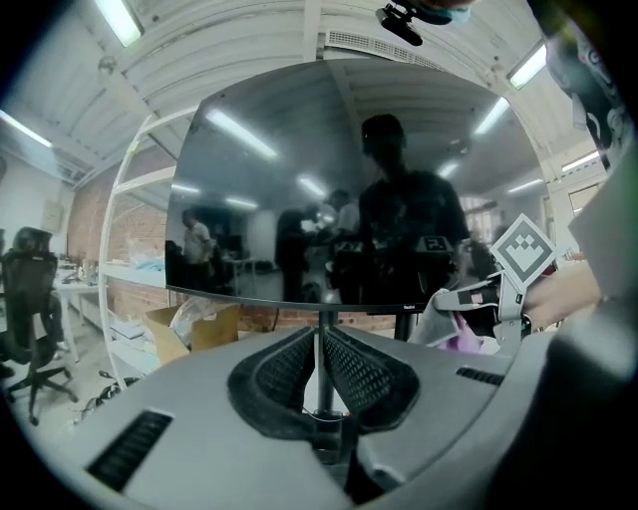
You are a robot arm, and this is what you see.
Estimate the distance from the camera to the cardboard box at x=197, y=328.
Around 17.5 inches.

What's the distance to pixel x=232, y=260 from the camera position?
Around 12.2 inches.

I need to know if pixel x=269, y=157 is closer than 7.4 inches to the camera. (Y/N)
N.

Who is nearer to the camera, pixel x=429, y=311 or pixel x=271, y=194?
Pixel x=429, y=311.

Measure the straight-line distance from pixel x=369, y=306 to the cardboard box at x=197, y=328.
Around 24.1 inches.

